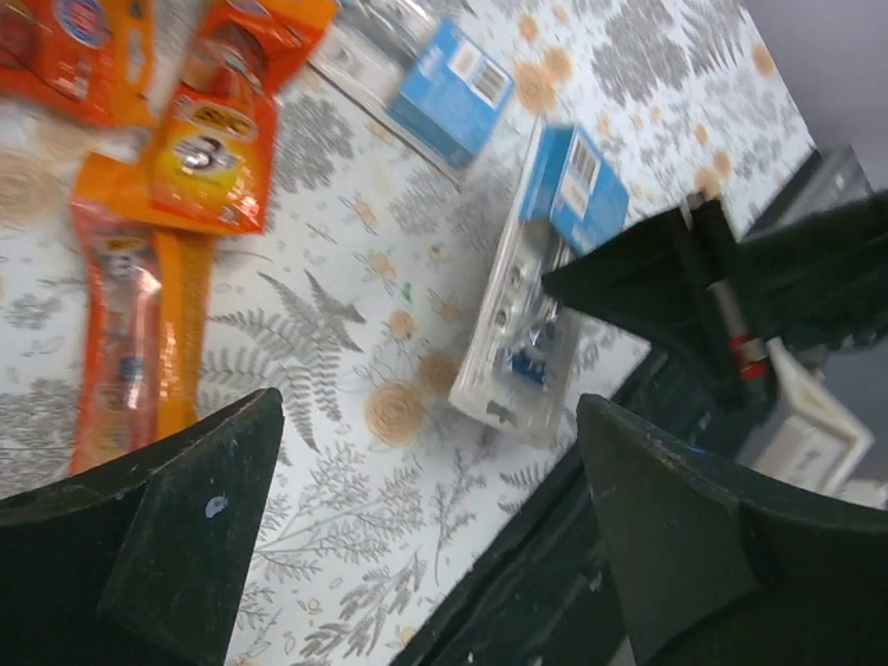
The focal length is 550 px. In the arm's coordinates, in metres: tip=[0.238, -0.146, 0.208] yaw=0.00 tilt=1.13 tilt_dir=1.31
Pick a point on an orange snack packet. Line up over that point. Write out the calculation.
Orange snack packet: at (78, 56)
Going straight down, the gripper lands at: (272, 422)
Offset right in the picture ≈ -0.113 m
Offset up in the picture ≈ 0.175 m
Picture right, in the arm's axes = (cos(yaw), sin(yaw)) = (cos(0.00), sin(0.00)) = (1.000, 0.000)
Picture up, in the arm's axes = (-sin(yaw), cos(yaw)) = (0.000, 1.000)
Move = offset right · picture right + offset up · picture up = -0.113 · (1.000, 0.000) + 0.175 · (0.000, 1.000) = (-0.113, 0.175) m
Target = tip + move = (0.238, -0.146) + (-0.113, 0.175) = (0.125, 0.029) m
Distance to move = √((-0.113)² + 0.175²) = 0.208 m
Already lined up (within 0.02 m)? 0.208 ≥ 0.02, so no
